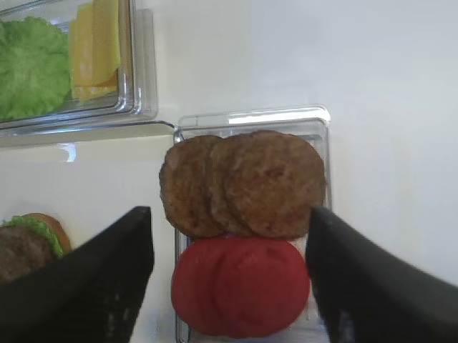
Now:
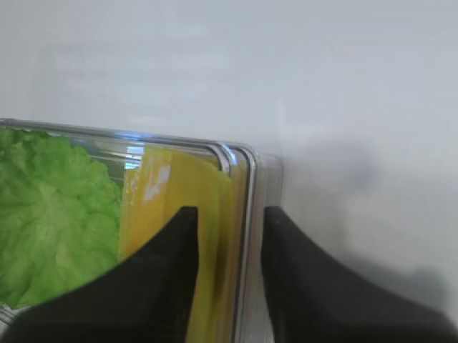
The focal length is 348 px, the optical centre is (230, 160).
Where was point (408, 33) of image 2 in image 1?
out of view
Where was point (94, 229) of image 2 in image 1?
[53, 62]
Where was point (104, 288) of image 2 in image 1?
on the gripper
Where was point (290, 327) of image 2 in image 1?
on the gripper
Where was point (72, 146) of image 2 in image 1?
[34, 20]
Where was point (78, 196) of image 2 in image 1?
[40, 47]
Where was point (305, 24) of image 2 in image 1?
out of view
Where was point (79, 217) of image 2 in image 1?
[42, 58]
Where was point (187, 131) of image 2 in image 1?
hidden
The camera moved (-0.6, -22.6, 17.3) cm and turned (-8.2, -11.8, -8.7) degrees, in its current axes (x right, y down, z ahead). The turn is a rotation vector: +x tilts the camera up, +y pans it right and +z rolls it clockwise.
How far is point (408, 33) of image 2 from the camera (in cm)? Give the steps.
Same point in image 1: out of view, so can't triangulate
Depth by eye ≈ 16.2 cm
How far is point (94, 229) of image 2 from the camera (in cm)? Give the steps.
Same point in image 1: (53, 62)
Lens distortion: small
Without the rotation = (53, 62) rotated by (8.2, 11.8, 8.7) degrees = (148, -5)
Disparity in y = -5 − 229 = -234 px
Pixels from centre = -5 − 160 = -165 px
Depth = (focal length × move down − pixels from centre × move ahead) ÷ disparity = (348 × (-22.6) − (-165) × 17.3) ÷ (-234) = (-7864.8 − (-2854.5)) ÷ (-234) = -5010.3 ÷ (-234) = 21.4 cm
